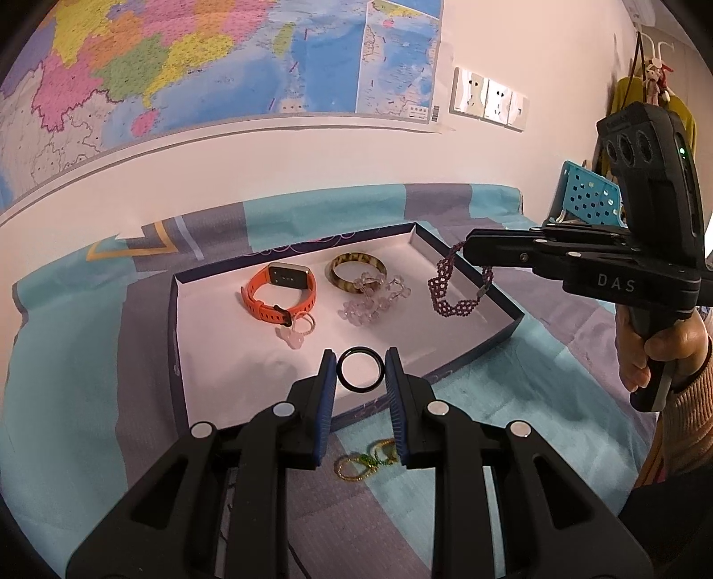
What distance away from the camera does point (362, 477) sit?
145 mm

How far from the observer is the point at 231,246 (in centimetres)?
33.2

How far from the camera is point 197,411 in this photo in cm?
15.9

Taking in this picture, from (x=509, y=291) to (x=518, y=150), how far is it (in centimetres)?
43.5

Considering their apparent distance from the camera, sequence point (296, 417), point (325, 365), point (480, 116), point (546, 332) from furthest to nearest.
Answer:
point (480, 116) → point (546, 332) → point (325, 365) → point (296, 417)

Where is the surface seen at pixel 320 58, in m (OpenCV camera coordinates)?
(-0.049, -0.286, 0.250)

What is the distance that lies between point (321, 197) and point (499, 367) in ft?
1.00

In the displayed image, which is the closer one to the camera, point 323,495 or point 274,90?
point 323,495

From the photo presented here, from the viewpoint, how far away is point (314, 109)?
11.65 inches

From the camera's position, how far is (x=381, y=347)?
0.23 m

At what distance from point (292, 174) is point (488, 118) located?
15.36 inches

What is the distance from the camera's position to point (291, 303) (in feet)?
0.83

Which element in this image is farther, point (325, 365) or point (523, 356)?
point (523, 356)

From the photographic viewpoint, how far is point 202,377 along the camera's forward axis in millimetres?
182

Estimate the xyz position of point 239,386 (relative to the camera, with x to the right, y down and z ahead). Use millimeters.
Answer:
(-89, 75, 182)

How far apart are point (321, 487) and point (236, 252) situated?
0.973 ft

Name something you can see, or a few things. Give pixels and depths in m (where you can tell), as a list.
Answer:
- orange smartwatch [281,294]: 0.262 m
- black ring [359,386]
- pale pink crystal bracelet [374,299]
- blue perforated basket [588,192]
- white-lined jewelry box [446,370]: 0.194 m
- tortoiseshell bangle [357,272]

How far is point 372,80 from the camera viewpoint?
298 millimetres
